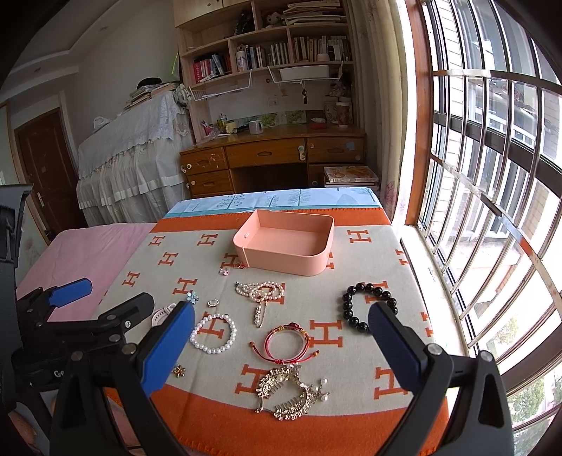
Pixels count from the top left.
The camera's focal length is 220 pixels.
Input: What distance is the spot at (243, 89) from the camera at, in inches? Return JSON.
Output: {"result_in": 54.0}
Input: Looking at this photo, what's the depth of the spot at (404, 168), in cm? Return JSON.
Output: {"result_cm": 66.3}
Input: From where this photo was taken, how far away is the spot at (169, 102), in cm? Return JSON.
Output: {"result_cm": 114.8}
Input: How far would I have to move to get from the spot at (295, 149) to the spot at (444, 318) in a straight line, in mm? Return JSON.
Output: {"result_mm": 1108}
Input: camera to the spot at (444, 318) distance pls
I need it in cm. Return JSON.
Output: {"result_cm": 56.4}
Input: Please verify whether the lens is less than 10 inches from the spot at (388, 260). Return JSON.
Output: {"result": false}
